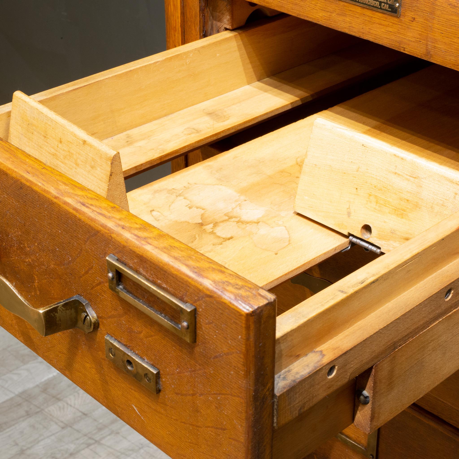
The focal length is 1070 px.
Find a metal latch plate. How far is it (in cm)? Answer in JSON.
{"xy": [132, 364], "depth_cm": 75.0}
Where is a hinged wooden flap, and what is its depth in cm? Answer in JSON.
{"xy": [66, 148], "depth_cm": 88.5}
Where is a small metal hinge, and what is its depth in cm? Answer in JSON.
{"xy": [362, 244], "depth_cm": 92.3}
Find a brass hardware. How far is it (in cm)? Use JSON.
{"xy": [159, 292], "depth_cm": 69.9}
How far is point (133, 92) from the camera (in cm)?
104.8
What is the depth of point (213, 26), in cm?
115.8
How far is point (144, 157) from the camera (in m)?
1.015
